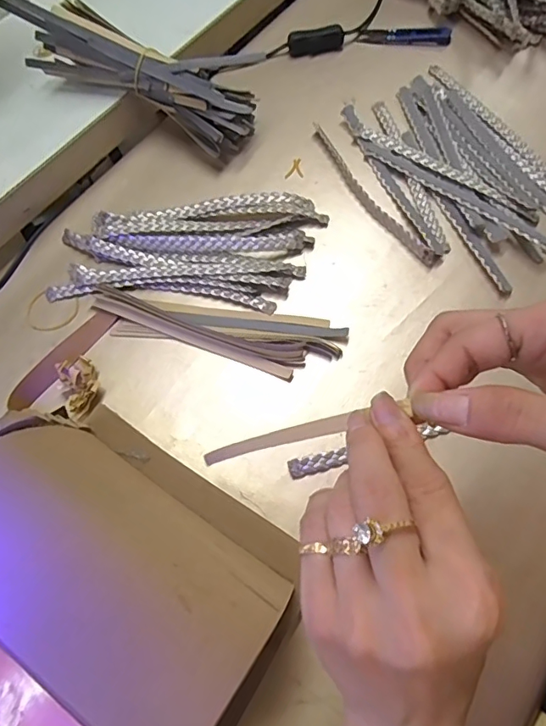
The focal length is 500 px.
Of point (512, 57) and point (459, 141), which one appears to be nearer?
point (459, 141)

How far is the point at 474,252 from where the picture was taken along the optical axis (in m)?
0.429

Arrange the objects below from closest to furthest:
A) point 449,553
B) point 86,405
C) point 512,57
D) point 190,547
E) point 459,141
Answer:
point 449,553 → point 190,547 → point 86,405 → point 459,141 → point 512,57

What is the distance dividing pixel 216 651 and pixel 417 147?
1.473ft

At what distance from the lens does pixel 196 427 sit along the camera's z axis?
1.275ft

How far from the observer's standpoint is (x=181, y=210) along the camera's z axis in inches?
18.22

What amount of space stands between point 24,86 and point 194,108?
0.195 m

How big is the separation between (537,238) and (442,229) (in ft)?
0.248

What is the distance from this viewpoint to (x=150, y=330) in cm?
42.2

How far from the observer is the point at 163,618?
0.243 meters

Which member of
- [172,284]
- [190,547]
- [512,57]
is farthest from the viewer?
[512,57]

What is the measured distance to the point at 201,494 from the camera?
0.359 metres

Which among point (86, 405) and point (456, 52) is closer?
point (86, 405)

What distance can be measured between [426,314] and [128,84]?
1.176ft

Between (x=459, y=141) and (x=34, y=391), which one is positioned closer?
(x=34, y=391)

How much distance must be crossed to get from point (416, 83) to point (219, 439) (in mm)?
412

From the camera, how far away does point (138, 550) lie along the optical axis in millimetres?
262

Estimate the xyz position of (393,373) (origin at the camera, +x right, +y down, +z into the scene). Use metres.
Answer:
(0.095, 0.008, 0.392)

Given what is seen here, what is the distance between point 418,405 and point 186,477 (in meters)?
0.217

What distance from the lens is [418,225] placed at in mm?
440

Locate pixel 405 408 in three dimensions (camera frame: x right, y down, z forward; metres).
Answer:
(0.054, 0.019, 0.202)

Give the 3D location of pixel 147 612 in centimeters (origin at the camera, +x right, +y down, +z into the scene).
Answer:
(-6.2, 12.3, 24.6)

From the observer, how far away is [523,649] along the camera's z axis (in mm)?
329
